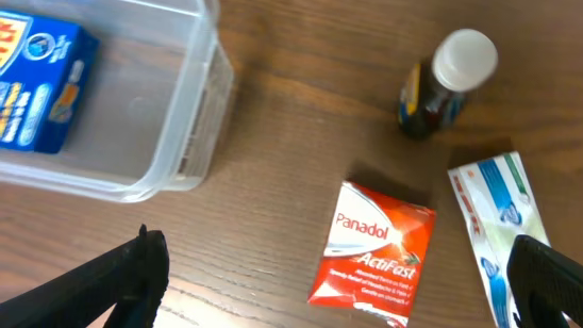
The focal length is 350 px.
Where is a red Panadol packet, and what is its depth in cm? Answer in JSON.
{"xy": [375, 253], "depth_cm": 23.5}
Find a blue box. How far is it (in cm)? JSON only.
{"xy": [38, 79], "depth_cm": 24.9}
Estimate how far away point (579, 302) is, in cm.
6.9
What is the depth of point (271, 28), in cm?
30.6
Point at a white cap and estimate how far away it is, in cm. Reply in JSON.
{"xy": [447, 83], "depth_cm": 19.5}
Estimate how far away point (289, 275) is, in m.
0.263
